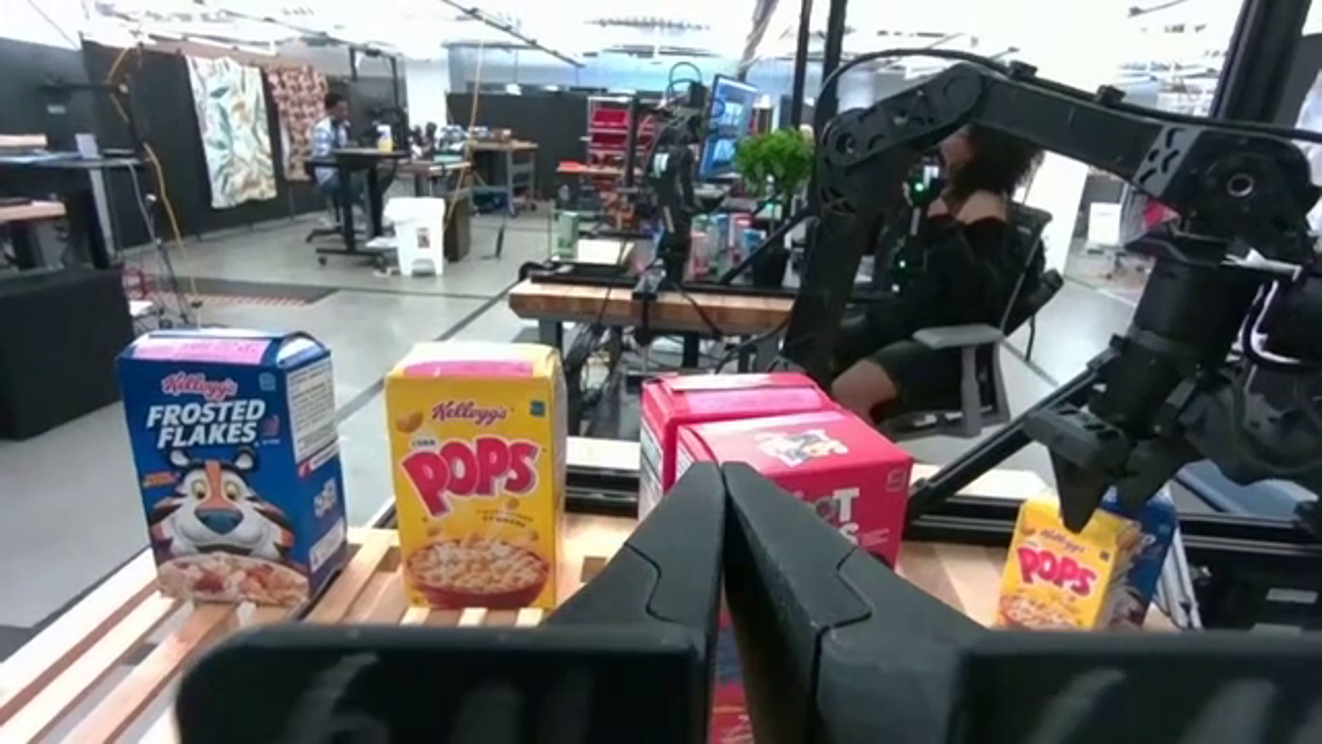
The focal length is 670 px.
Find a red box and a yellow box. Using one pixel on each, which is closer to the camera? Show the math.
Red box: pixel (819, 451), depth ≈ 22.7 cm
Yellow box: pixel (476, 393), depth ≈ 28.9 cm
Compare the depths: 22.7 < 28.9
Closer: red box
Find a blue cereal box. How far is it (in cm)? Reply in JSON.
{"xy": [228, 389], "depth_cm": 28.7}
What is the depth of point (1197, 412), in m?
0.43
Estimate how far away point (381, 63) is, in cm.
513.1
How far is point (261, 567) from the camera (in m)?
0.31
